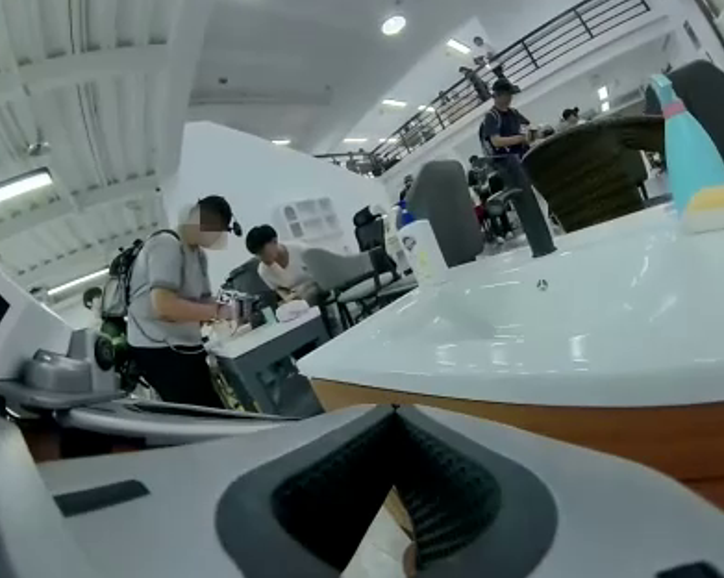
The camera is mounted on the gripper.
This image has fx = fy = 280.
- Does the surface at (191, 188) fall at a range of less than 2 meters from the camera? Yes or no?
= No.
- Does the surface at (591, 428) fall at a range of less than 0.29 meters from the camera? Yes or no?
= Yes.
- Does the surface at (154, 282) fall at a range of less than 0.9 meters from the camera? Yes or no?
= No.
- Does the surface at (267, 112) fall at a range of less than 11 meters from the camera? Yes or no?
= Yes.
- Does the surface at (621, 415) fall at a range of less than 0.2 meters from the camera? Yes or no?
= Yes.
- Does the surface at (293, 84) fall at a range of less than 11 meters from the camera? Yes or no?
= Yes.
